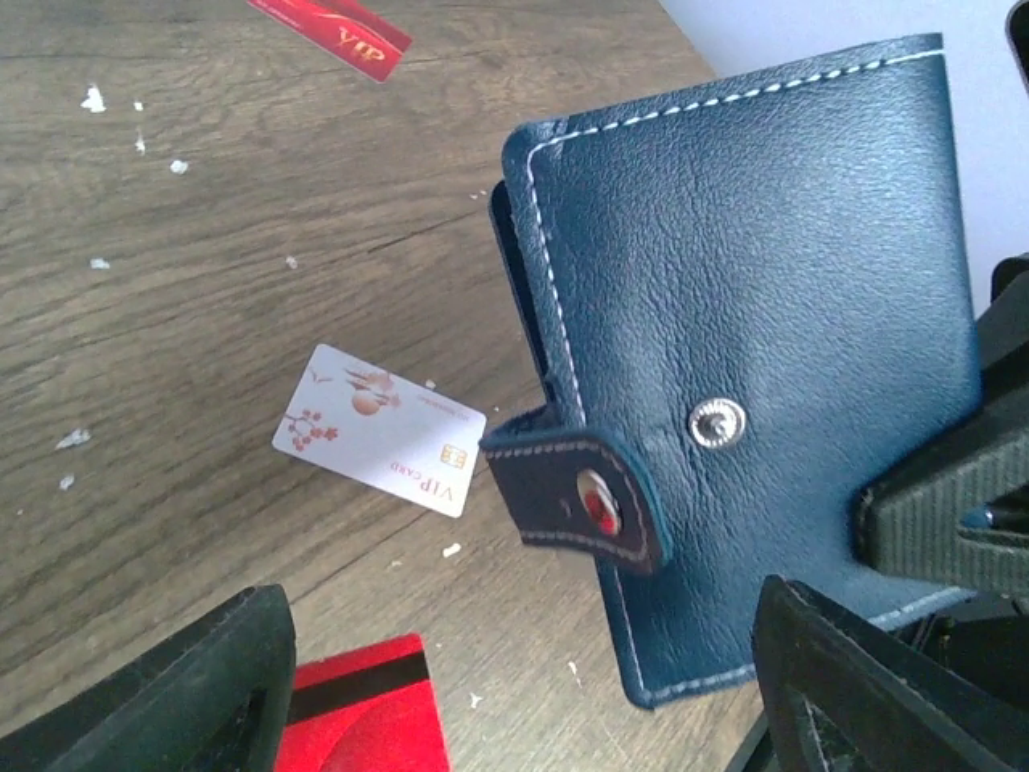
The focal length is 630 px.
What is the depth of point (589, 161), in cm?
9.1
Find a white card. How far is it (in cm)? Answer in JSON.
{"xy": [359, 422], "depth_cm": 27.6}
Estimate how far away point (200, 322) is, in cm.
26.1
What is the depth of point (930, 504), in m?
0.11
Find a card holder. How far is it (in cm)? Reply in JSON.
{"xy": [733, 253], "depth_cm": 9.6}
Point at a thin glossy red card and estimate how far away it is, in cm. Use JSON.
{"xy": [362, 706], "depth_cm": 23.0}
